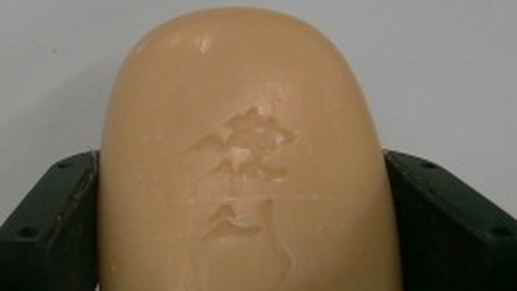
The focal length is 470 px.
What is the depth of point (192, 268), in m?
0.074
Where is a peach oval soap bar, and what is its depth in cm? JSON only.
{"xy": [250, 272], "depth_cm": 7.4}
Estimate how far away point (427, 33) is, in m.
0.172
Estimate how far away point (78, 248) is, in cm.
7.9
